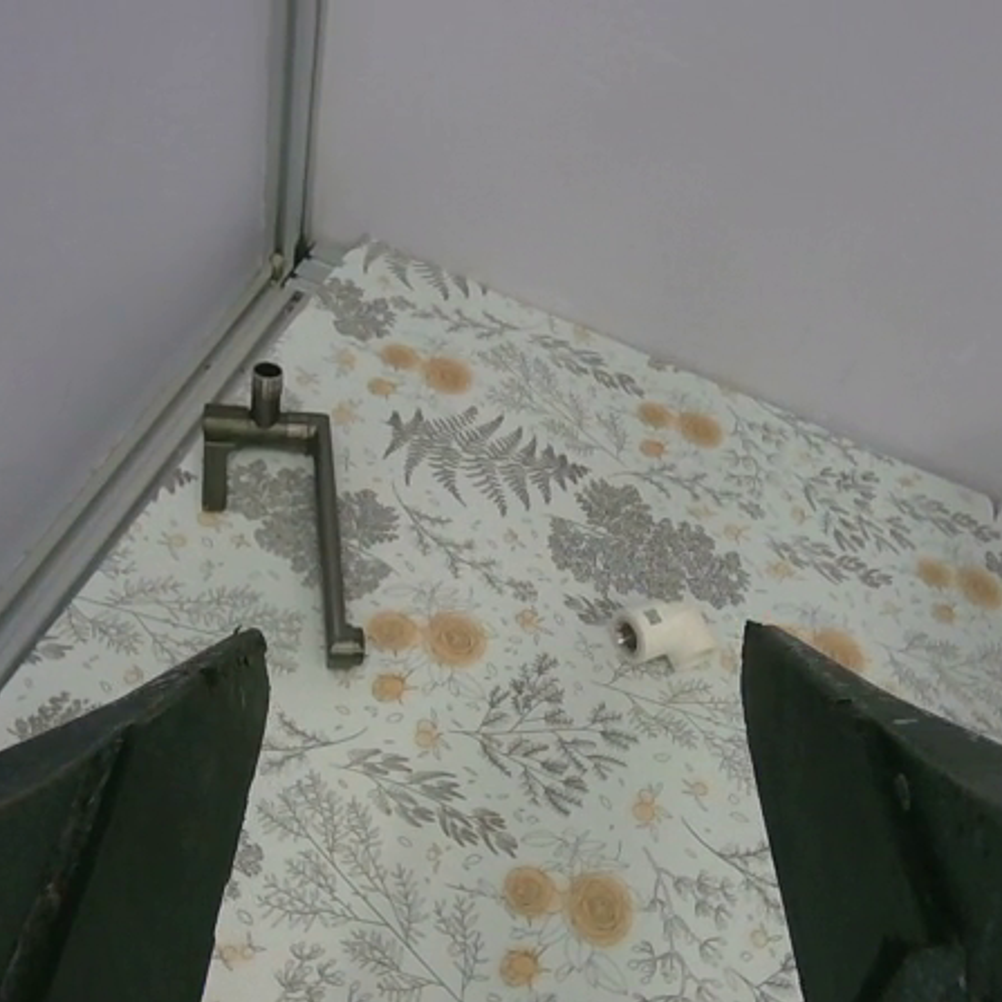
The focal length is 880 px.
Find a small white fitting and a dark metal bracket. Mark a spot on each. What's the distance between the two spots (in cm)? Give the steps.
Small white fitting: at (673, 633), depth: about 56.5 cm
Dark metal bracket: at (261, 424), depth: about 59.0 cm
Offset across the image: about 30.5 cm
Depth offset = 59.0 - 56.5 = 2.5 cm
Distance = sqrt(offset across the image^2 + depth offset^2) = sqrt(30.5^2 + 2.5^2) = 30.6 cm
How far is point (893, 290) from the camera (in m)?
0.68
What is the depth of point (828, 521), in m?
0.71
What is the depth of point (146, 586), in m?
0.53
